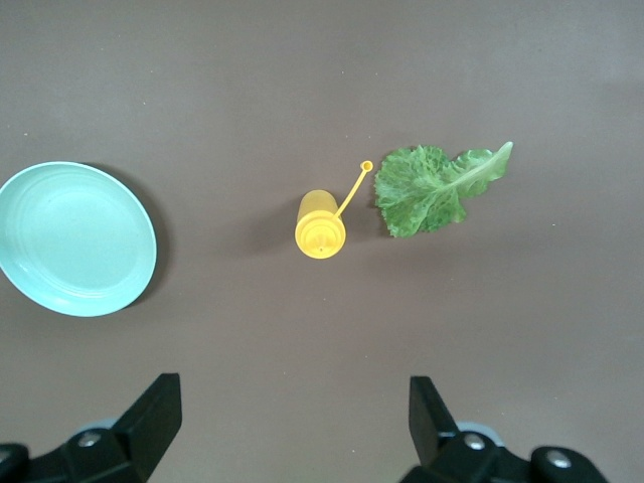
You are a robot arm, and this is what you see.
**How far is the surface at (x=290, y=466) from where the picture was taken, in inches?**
24.4 inches

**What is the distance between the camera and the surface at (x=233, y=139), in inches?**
18.7 inches

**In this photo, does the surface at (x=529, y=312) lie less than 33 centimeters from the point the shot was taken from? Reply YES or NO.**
NO

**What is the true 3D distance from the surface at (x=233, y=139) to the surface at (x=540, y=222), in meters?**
0.416 meters

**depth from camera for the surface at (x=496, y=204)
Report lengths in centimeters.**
51.2 centimeters

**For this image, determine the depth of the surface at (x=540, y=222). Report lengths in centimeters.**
52.0 centimeters

